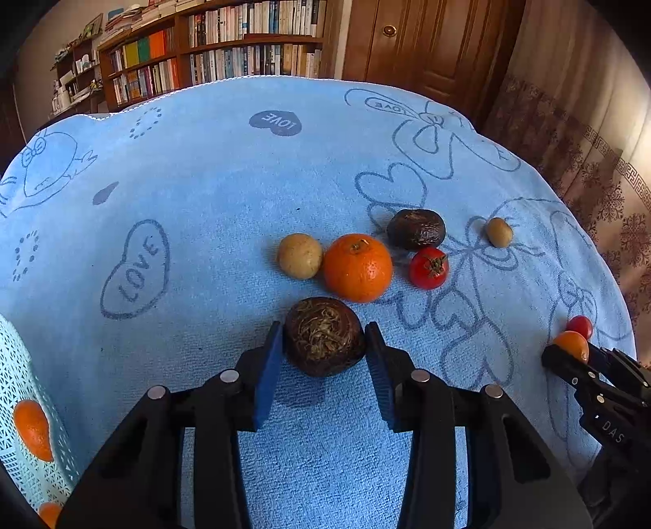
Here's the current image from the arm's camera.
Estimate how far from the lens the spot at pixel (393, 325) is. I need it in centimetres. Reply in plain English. The estimated depth of the spot at pixel (393, 325) from the camera is 13.8 centimetres.
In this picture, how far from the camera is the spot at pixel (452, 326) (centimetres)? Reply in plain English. The spot at pixel (452, 326) sits 14.0 centimetres from the camera.
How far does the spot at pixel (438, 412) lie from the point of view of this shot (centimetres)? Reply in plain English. Looking through the camera, the spot at pixel (438, 412) is about 5.7 centimetres away.
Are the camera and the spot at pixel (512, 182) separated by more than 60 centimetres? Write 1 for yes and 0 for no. 0
